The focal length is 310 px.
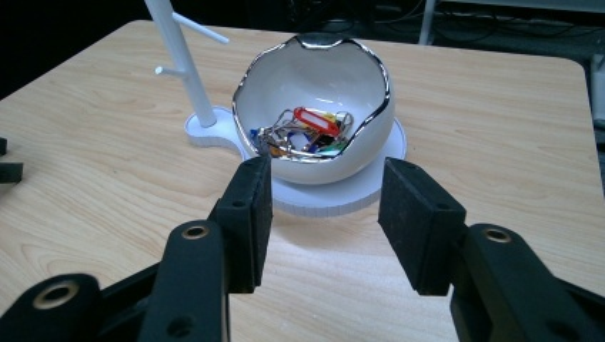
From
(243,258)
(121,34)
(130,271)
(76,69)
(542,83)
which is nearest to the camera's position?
(243,258)

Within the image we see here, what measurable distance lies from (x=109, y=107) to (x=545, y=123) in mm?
553

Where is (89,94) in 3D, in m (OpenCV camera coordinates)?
(-0.335, -0.120, 0.485)

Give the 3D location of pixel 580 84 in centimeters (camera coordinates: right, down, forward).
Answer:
(31.4, -9.7, 34.8)

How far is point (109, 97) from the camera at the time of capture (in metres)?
0.470

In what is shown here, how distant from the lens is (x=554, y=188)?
0.883 feet

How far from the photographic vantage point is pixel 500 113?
13.25 inches

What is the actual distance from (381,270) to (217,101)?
0.307 metres

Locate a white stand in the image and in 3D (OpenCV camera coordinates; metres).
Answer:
(336, 195), at (0.030, 0.022, 0.276)

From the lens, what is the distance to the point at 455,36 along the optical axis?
161.9 centimetres

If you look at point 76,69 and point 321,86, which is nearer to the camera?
point 321,86

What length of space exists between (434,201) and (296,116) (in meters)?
0.221

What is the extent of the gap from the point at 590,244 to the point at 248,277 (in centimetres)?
28.1

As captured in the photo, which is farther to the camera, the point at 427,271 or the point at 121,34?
the point at 121,34

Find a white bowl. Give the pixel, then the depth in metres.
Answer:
[314, 107], 0.313 metres

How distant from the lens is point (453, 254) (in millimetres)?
76

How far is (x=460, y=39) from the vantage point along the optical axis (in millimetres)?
1600

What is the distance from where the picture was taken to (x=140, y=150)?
37.7 centimetres

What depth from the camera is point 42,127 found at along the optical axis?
44.5cm
